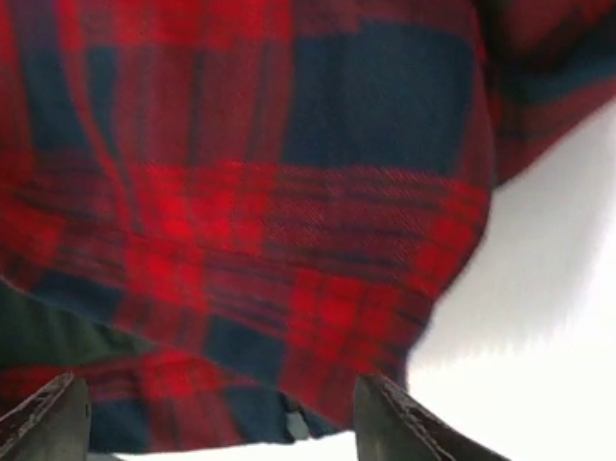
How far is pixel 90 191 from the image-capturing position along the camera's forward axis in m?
0.295

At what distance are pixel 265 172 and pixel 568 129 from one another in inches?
3.92

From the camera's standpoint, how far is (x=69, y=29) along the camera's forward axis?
277mm

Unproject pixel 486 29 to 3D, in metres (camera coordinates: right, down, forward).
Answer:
(0.054, -0.062, 0.244)

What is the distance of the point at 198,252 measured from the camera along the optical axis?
0.881ft

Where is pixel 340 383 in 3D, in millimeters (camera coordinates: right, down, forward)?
(10, 48, 233)

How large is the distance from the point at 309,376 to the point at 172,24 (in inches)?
5.02

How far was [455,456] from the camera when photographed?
0.099 m

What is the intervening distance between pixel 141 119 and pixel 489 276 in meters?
0.143

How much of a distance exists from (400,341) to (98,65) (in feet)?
0.483

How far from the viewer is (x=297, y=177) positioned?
0.785 feet

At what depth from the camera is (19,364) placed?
0.341 meters

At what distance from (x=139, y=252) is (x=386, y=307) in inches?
4.11

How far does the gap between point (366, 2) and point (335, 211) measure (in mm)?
63

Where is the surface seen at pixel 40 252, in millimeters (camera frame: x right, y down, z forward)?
(-110, 9, 296)

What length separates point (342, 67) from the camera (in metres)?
0.229

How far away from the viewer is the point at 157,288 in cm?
27.6

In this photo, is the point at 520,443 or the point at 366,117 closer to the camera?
the point at 366,117

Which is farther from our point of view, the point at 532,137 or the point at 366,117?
the point at 532,137

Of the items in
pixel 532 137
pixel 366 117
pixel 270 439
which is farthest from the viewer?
pixel 270 439

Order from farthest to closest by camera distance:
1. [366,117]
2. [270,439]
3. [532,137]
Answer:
1. [270,439]
2. [532,137]
3. [366,117]

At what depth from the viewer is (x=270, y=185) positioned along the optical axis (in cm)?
24.5

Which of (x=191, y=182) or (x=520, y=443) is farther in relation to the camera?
(x=520, y=443)
